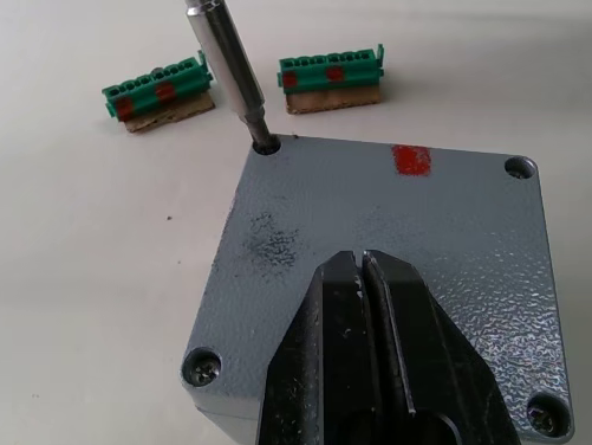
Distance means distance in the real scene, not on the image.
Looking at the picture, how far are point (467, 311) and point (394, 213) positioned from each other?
29 millimetres

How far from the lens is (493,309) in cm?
9.9

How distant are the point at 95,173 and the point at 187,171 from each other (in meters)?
0.041

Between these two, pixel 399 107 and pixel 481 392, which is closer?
pixel 481 392

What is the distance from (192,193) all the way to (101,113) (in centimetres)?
7.3

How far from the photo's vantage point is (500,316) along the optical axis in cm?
9.8

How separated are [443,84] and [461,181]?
0.124 m

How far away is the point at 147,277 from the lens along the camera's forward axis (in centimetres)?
17.5

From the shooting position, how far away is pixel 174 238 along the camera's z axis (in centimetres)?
18.5

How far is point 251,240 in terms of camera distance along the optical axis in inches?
4.48

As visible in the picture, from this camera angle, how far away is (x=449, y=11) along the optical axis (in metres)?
0.258

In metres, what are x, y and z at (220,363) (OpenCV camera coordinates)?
(-0.016, 0.029, 0.098)

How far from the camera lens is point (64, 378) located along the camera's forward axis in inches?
6.13

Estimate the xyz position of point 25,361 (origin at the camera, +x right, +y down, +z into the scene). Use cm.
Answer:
(-9.2, 4.7, 16.0)

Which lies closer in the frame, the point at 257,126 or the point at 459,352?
the point at 459,352

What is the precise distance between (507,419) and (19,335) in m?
0.165

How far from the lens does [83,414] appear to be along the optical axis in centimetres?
14.9

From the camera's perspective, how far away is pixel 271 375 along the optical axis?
0.066 m

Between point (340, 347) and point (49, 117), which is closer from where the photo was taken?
point (340, 347)

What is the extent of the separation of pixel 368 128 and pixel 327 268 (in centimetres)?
13.5

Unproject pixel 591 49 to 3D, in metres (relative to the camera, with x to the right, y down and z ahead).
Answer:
(0.155, -0.091, 0.236)

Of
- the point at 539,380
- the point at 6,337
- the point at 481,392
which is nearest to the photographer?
the point at 481,392

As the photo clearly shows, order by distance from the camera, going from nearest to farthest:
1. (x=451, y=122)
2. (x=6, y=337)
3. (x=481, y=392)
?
(x=481, y=392) < (x=6, y=337) < (x=451, y=122)
